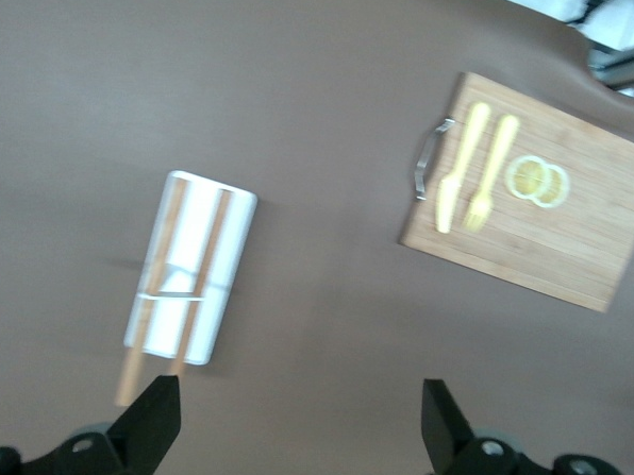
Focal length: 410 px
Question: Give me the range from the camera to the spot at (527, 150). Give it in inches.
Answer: 21.5 in

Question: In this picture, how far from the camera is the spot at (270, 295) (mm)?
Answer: 550 mm

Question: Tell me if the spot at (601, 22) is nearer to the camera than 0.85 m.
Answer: Yep

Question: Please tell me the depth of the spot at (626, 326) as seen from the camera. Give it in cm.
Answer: 61.5 cm

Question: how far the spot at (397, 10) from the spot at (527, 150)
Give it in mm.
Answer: 248 mm

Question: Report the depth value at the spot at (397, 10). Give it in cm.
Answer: 51.2 cm

